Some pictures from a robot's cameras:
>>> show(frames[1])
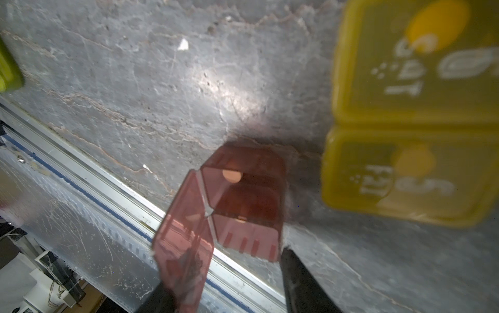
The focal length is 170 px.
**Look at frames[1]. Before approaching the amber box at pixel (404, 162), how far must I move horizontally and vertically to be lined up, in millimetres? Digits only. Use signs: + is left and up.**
[-45, 65]

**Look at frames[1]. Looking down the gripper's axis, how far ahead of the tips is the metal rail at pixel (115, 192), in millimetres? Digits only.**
79

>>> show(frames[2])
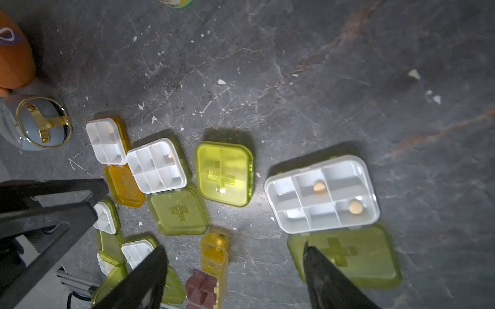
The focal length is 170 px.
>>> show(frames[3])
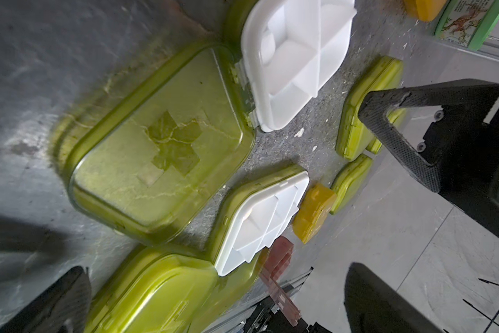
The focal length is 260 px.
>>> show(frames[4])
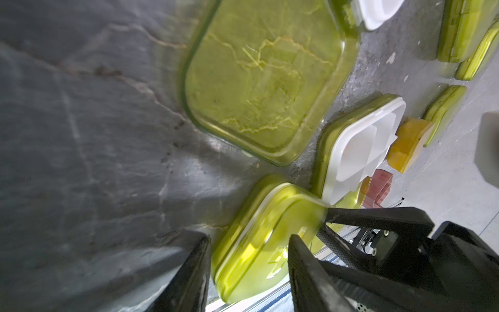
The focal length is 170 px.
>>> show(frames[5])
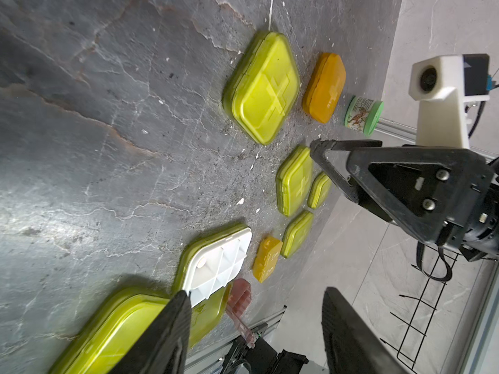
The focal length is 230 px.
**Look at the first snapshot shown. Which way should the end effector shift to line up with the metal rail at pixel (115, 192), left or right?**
left

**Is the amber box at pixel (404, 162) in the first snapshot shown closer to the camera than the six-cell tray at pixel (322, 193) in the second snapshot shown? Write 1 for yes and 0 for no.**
1

